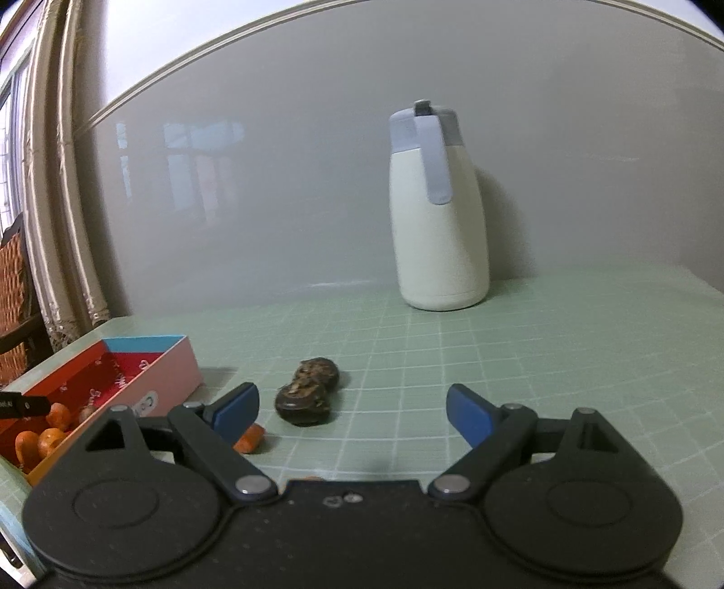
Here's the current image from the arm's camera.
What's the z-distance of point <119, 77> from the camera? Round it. About 22 in from the camera.
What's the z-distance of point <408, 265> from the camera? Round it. About 18 in from the camera.
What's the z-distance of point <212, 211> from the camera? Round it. About 24 in from the camera.
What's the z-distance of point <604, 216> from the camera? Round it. About 18 in from the camera.
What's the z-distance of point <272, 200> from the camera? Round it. About 23 in from the camera.
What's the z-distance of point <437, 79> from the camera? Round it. About 17 in from the camera.
